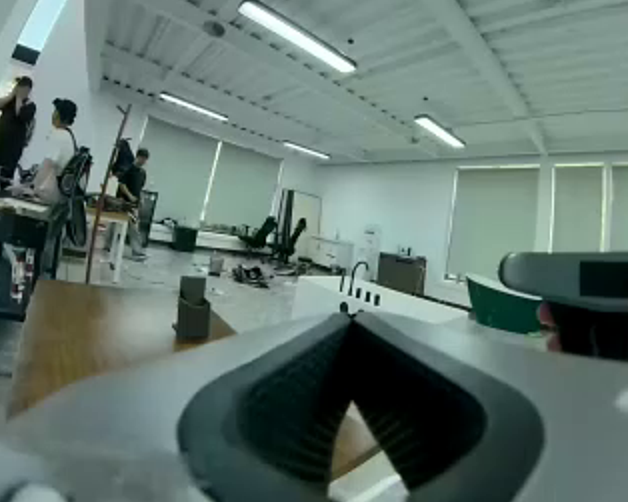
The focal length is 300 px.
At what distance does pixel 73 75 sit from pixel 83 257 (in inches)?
127.41

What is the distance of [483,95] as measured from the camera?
2.786 m

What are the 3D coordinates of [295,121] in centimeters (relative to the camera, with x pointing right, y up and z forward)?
(-34.6, 214.7, 472.6)

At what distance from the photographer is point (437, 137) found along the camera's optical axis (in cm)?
424.5

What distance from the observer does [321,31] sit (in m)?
2.241

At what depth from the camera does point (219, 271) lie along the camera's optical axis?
4.475 meters

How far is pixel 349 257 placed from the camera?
5.389 metres

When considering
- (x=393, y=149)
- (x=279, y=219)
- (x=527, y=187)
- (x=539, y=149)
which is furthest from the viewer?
(x=279, y=219)

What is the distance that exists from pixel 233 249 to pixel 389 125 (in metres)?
3.507

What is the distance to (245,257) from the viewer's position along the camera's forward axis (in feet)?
18.689

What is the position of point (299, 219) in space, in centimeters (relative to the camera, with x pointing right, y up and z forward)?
(-26.2, 54.4, 528.0)

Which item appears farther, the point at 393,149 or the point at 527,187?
the point at 393,149

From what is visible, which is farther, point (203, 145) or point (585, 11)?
point (203, 145)

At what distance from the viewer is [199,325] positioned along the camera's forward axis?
88.0cm

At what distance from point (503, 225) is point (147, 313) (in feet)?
15.438

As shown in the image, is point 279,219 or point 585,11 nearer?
point 585,11

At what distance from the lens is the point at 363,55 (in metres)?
2.525

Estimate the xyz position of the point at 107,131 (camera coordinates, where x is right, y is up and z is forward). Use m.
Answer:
(-3.600, 1.819, 4.391)

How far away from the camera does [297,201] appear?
17.253ft

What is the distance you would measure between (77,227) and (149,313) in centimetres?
208.0

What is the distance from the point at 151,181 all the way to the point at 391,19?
4.478 metres

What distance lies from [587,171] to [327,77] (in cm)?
392.0

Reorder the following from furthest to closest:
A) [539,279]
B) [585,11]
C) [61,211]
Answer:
[61,211]
[585,11]
[539,279]
